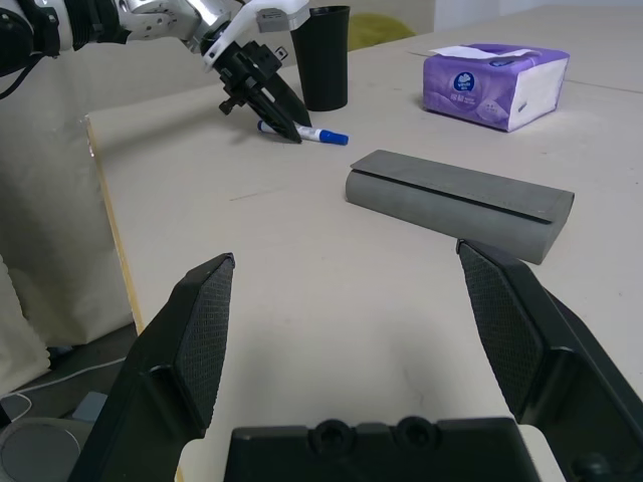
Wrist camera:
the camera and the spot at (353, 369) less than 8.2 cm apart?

No.

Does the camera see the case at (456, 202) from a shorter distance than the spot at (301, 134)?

Yes.

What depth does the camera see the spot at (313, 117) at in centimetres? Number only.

51.9

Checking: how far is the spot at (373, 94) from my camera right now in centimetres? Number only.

57.3

